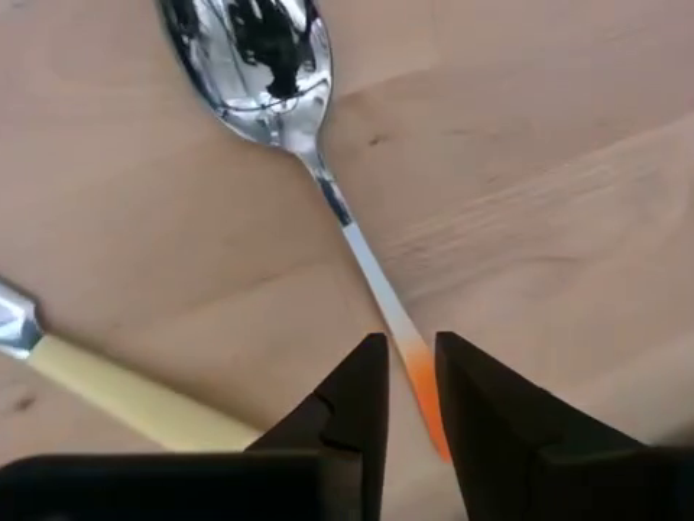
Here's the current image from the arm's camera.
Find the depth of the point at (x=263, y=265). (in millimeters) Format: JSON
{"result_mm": 156}
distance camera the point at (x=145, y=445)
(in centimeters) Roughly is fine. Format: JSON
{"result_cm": 16}
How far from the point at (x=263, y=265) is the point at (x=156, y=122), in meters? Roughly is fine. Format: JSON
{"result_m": 0.05}
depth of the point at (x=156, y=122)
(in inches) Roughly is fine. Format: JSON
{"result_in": 6}
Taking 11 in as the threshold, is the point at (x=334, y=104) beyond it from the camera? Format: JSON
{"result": false}
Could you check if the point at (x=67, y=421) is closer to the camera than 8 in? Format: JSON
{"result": true}
